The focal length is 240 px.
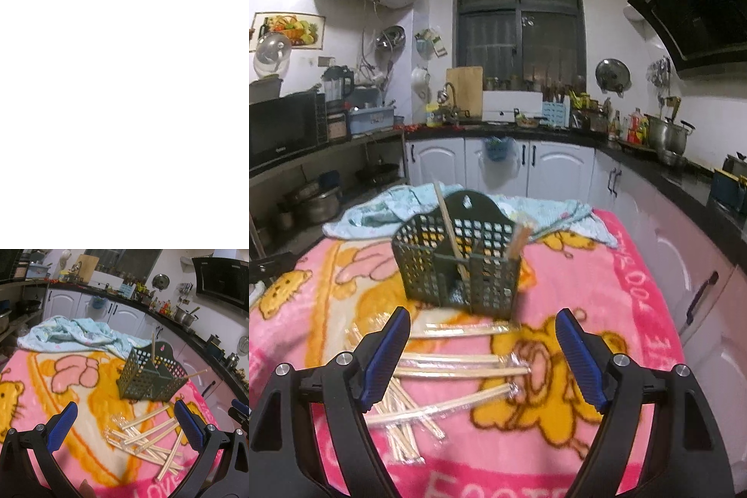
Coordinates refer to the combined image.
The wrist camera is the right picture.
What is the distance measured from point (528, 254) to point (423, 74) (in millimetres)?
1851

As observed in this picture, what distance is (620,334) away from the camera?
0.305 m

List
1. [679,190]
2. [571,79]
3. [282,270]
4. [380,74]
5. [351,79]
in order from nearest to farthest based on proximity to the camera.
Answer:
[282,270], [679,190], [351,79], [380,74], [571,79]

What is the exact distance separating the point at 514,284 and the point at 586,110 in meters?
1.789

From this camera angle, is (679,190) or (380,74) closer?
(679,190)

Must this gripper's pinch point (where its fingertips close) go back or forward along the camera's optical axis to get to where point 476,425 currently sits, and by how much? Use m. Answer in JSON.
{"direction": "forward", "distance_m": 0.071}

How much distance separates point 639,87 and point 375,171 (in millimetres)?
2166

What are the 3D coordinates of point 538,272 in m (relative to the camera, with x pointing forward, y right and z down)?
(0.429, 0.074, 0.044)

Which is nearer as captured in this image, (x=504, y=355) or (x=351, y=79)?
(x=504, y=355)

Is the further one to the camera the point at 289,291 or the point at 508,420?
the point at 289,291

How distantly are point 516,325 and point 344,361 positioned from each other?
0.916 feet

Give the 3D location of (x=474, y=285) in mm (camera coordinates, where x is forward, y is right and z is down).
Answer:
(310, -31, 49)

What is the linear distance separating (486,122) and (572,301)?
1.842m

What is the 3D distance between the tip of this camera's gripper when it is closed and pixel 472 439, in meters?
0.170

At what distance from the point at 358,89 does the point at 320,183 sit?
673 mm

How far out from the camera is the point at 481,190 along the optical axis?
155.3 centimetres

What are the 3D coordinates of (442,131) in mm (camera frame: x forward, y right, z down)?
(1372, -356, -773)

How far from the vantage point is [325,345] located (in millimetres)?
257

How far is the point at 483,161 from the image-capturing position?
1.442 meters

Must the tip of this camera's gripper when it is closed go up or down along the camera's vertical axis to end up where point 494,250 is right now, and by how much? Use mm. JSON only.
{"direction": "up", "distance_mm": 36}

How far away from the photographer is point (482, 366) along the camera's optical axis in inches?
10.55

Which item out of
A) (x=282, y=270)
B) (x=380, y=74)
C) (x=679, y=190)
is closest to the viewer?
(x=282, y=270)

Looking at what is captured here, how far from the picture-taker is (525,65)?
1.573 m

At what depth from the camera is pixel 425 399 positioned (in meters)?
0.220

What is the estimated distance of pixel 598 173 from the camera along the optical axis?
123.4 centimetres

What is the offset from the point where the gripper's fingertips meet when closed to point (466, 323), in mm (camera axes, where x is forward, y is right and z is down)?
(196, -37, 68)

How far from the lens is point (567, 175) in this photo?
4.540 ft
